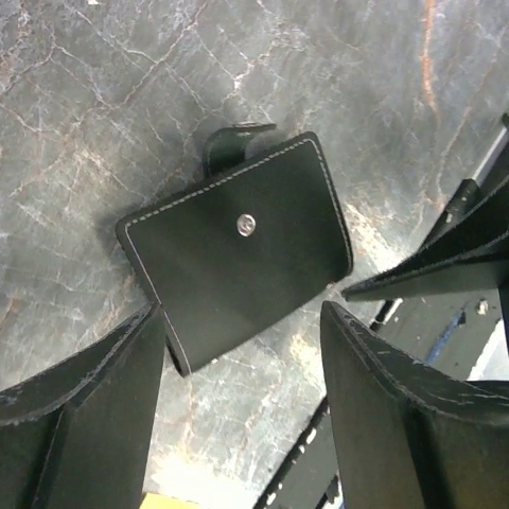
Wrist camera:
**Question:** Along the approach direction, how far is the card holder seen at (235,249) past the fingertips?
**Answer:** 4.9cm.

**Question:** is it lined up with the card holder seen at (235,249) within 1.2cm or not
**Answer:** Nope.

